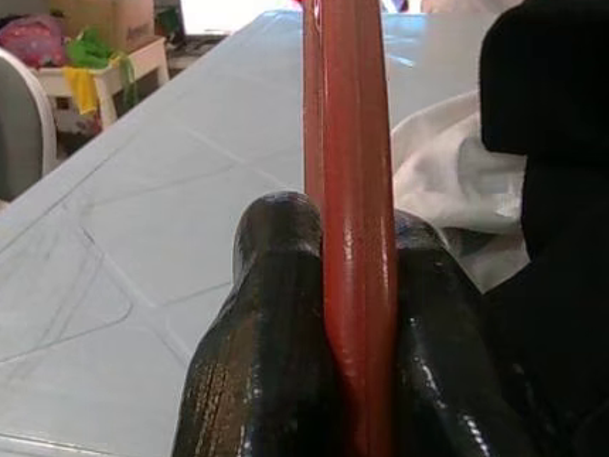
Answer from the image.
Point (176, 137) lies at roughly 0.414 meters from the camera.
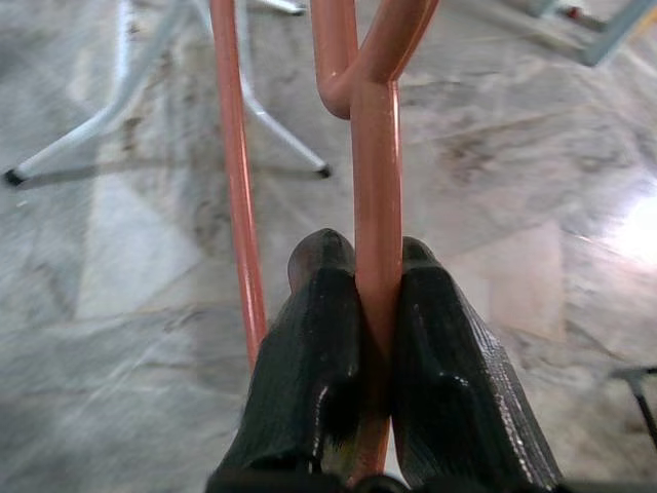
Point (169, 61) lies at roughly 0.930 meters from the camera.
